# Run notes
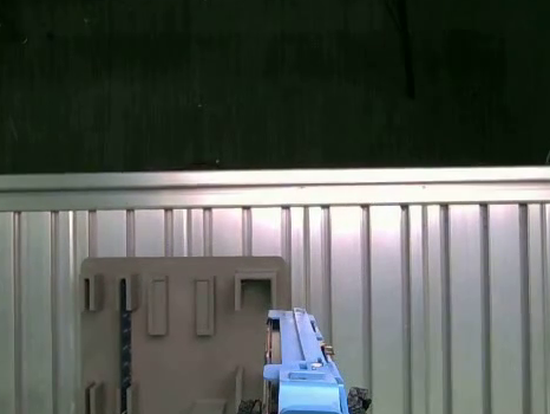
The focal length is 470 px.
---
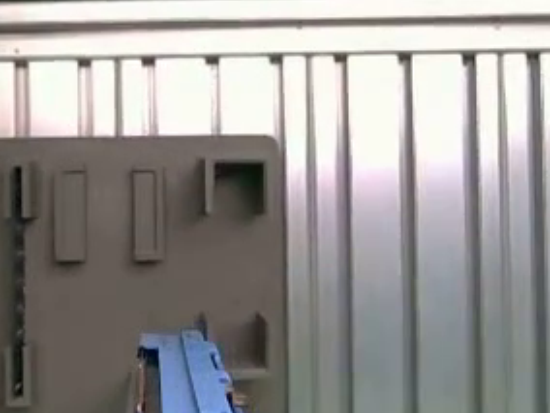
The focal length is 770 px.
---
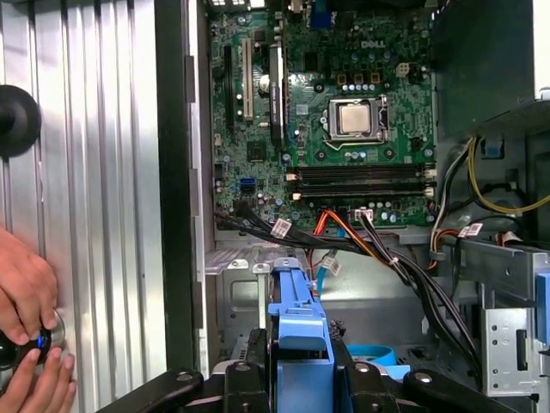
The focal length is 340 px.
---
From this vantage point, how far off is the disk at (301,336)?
around 0.4 ft
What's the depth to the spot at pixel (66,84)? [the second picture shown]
around 1.5 ft
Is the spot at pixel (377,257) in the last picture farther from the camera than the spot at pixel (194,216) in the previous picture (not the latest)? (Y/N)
N
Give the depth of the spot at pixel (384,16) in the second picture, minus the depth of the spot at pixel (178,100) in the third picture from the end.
-2.7 ft
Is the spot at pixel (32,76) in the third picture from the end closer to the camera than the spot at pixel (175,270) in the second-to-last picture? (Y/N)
N
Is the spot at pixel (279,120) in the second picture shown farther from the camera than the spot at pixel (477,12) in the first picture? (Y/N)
N
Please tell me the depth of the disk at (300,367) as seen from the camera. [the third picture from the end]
around 0.5 ft
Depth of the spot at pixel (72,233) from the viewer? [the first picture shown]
around 1.6 ft
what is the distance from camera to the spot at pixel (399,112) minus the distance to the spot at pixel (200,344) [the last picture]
around 0.5 ft
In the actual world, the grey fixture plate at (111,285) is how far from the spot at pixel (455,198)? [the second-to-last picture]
around 0.7 ft
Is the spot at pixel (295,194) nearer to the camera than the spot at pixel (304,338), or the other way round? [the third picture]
the spot at pixel (304,338)
